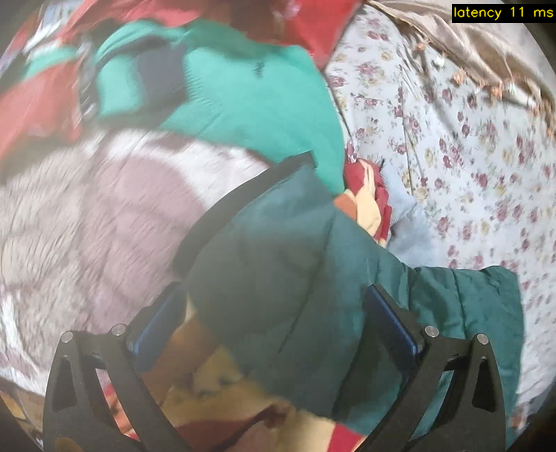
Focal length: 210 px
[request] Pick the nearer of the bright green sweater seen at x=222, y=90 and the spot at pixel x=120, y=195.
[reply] The spot at pixel x=120, y=195
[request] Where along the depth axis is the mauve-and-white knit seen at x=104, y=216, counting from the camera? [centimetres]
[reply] 7.3 cm
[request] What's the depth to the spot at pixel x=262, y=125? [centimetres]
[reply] 13.4 cm
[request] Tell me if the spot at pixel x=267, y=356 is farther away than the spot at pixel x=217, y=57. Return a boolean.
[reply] False
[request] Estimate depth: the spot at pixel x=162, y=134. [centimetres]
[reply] 9.8 cm
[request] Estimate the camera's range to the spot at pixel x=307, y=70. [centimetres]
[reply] 20.3 cm
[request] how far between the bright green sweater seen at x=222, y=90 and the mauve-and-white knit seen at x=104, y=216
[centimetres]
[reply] 10.0 cm
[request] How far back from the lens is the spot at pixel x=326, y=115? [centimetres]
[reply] 19.7 cm
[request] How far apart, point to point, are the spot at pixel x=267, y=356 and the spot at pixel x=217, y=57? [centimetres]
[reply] 19.1 cm
